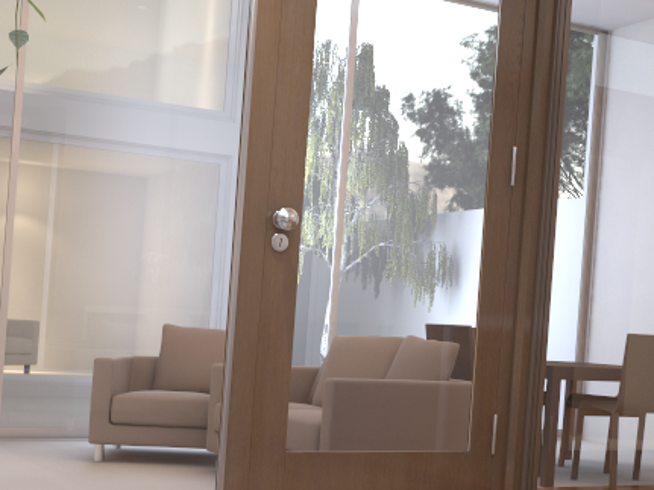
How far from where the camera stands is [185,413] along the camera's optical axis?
166 inches

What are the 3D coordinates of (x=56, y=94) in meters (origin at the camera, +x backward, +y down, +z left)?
(-4.10, -0.44, 0.79)

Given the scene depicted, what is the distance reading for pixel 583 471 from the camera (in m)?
4.33

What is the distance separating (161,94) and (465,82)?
1101 mm

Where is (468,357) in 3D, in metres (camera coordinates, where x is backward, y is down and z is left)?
(-4.64, 0.41, -0.52)

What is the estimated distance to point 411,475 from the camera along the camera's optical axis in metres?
4.52

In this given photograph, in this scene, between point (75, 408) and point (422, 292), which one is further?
point (422, 292)

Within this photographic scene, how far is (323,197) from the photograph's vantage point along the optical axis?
443 centimetres

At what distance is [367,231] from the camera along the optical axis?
14.7 ft

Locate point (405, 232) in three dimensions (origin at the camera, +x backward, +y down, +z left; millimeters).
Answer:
(-4553, -41, -281)

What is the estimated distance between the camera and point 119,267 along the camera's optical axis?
4.15 m

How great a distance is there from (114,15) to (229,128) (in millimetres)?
482

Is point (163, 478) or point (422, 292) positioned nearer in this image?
point (163, 478)

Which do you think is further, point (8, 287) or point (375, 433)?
point (375, 433)

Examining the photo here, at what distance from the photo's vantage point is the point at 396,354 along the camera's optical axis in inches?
178

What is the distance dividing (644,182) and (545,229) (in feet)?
1.96

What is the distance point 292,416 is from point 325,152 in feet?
2.94

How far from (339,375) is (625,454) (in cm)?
103

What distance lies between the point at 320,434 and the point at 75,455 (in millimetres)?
806

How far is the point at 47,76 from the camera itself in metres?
4.09

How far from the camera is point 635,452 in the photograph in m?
4.07
